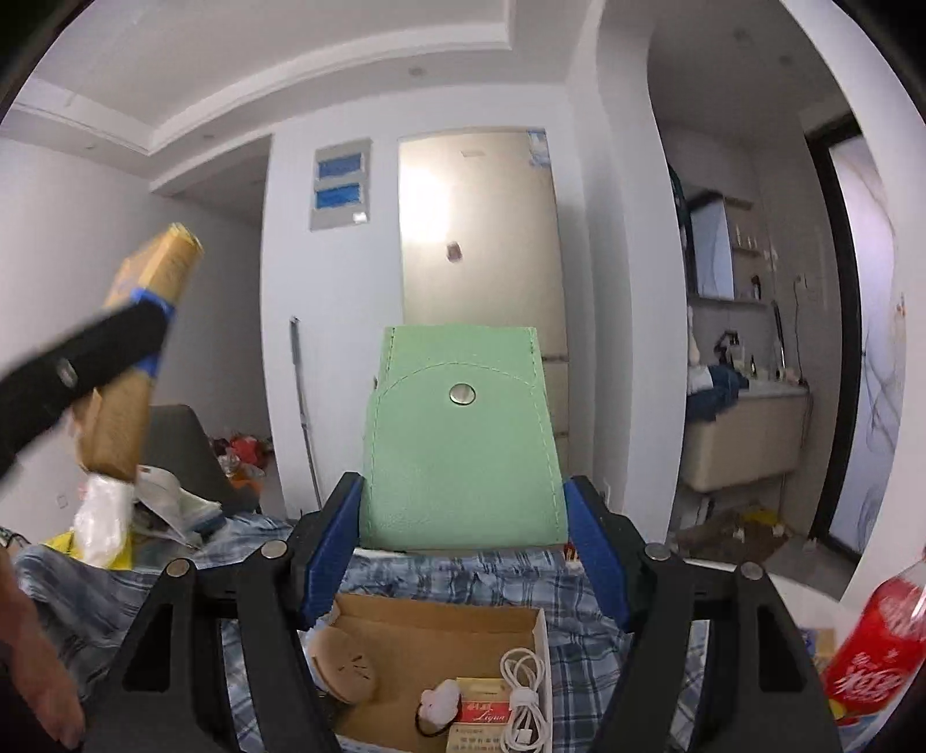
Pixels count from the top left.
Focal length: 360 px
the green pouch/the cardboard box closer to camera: The green pouch
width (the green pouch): 68 mm
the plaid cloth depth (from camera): 415 mm
